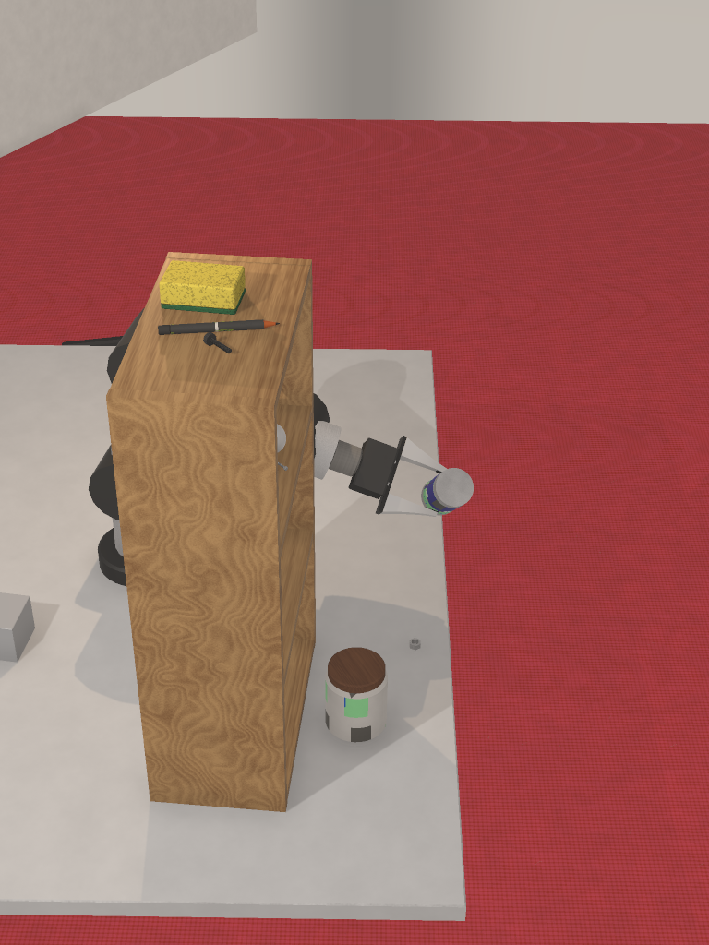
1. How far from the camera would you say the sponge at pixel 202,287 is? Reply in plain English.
The sponge at pixel 202,287 lies at roughly 1.67 m from the camera.
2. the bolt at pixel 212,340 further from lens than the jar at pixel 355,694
nope
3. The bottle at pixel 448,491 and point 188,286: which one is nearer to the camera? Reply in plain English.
Comparing the bottle at pixel 448,491 and point 188,286, the smaller distance from the camera belongs to point 188,286.
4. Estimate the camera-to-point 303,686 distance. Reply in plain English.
Seen from the camera, point 303,686 lies at a depth of 2.07 m.
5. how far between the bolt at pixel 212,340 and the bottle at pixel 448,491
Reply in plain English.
The segment joining the bolt at pixel 212,340 and the bottle at pixel 448,491 has a length of 0.54 m.
